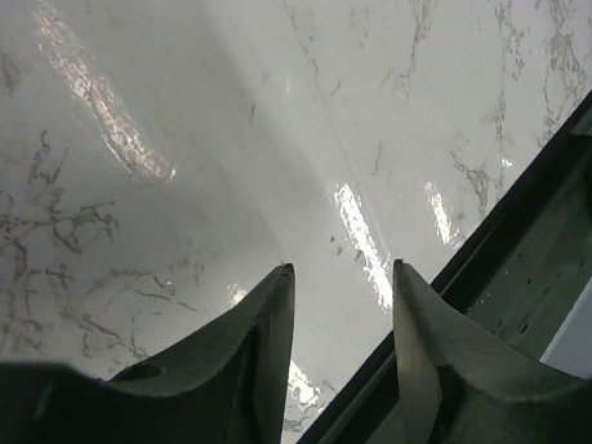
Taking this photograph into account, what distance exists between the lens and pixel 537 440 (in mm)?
43

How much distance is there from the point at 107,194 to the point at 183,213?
22 mm

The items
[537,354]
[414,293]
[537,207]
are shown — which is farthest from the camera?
[537,354]

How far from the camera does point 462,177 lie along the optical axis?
237 millimetres

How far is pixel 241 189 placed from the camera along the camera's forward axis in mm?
159

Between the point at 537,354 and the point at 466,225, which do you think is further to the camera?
the point at 537,354

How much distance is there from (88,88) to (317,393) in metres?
0.14

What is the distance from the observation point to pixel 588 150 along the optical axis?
32.2 cm

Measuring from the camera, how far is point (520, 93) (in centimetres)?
25.3

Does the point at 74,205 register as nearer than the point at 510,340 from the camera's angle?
Yes

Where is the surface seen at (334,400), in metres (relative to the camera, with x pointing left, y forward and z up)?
(-0.017, 0.224, -0.079)

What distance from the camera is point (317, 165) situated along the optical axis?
17.7 cm

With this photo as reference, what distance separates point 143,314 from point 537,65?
230 mm

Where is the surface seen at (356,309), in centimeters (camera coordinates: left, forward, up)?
(-2.5, 20.9, -3.6)

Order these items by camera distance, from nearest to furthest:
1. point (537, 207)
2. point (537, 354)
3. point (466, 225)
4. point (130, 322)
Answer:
point (130, 322), point (466, 225), point (537, 207), point (537, 354)

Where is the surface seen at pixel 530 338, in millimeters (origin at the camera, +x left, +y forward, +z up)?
(-160, 330, -80)

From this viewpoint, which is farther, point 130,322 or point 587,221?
point 587,221

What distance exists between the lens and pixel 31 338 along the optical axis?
13.1cm

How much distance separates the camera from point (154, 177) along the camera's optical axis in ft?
0.46

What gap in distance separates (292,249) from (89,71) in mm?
86

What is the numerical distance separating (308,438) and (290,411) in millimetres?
30

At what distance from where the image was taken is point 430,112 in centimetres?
20.9

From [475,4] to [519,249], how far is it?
150 mm
